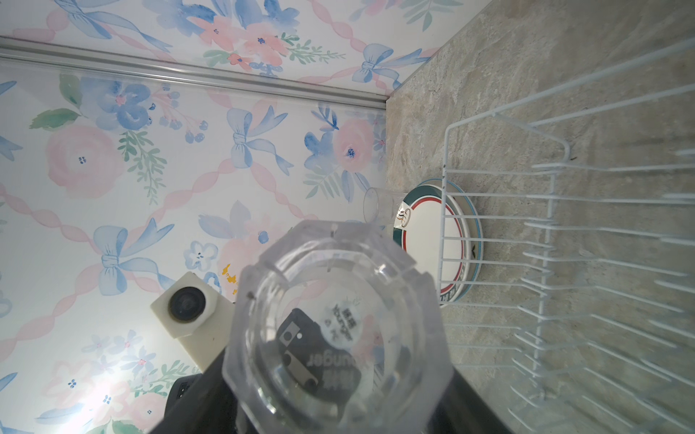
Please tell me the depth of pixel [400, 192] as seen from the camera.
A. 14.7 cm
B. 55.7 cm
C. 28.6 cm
B.
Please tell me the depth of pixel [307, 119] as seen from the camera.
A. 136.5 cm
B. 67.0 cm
B.
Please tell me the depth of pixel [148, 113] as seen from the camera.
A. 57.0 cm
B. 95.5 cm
A.
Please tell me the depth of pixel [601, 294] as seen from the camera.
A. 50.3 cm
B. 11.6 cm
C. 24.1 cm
C.
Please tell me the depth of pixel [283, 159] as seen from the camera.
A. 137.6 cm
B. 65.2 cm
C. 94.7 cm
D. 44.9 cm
B.
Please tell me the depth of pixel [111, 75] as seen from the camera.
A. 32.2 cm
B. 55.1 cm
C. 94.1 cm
B.
